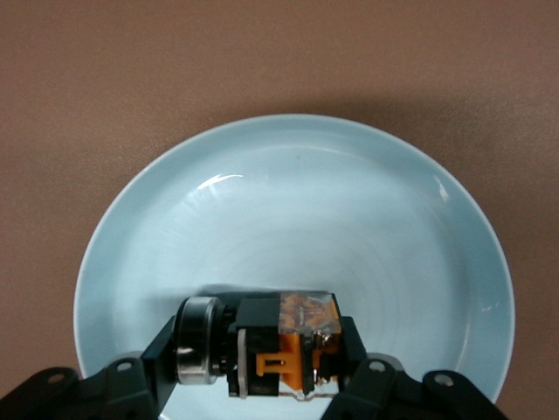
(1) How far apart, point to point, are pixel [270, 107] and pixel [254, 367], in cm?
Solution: Approx. 10.4 centimeters
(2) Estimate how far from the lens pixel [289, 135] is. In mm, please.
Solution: Approx. 135 millimeters
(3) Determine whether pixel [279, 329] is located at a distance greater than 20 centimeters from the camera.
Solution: No
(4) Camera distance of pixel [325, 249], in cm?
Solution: Approx. 15.0 centimeters
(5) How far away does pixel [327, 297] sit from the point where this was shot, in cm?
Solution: Approx. 14.7 centimeters
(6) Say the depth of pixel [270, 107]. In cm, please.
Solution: Approx. 14.5 centimeters
